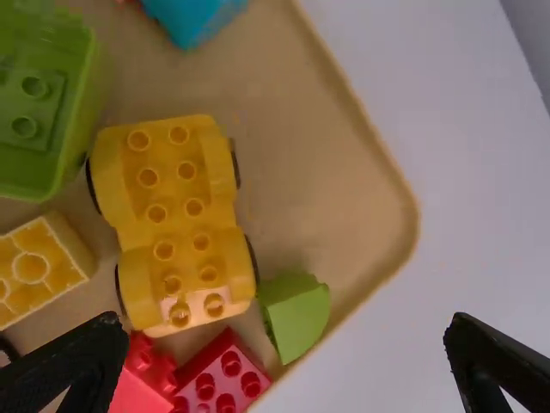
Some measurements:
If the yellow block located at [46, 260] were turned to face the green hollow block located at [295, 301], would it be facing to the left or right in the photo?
right
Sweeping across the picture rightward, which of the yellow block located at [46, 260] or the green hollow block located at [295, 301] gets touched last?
the green hollow block
